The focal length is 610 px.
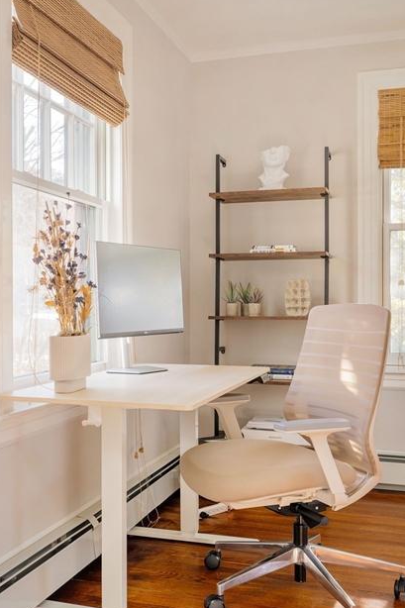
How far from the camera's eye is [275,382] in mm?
3453

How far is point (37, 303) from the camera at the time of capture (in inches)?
91.2

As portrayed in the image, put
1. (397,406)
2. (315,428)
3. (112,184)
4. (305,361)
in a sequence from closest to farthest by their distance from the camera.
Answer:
(315,428), (305,361), (112,184), (397,406)

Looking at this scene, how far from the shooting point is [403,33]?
11.5ft

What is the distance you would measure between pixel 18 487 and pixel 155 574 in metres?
0.70

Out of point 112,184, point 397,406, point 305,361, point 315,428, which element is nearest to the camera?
point 315,428

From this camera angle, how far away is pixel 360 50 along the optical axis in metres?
3.61

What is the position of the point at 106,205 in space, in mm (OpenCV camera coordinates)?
(-451, -463, 2885)

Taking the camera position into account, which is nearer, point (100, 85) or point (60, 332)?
point (60, 332)

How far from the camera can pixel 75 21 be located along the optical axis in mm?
2481

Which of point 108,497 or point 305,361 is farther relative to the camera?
point 305,361

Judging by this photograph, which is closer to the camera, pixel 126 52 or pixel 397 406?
pixel 126 52

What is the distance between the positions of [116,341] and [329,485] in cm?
127

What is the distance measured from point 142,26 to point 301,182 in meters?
1.27

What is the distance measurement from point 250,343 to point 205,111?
1509mm

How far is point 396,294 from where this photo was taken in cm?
352

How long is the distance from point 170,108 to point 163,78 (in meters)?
0.17

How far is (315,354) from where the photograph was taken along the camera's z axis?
241cm

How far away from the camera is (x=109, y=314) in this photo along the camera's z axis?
2390 millimetres

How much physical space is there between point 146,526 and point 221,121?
246 centimetres

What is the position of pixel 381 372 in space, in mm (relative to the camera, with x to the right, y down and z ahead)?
(621, 238, 2105)

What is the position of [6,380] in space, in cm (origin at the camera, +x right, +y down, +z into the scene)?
(-65, 25, 203)

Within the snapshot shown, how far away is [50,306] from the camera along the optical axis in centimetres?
204
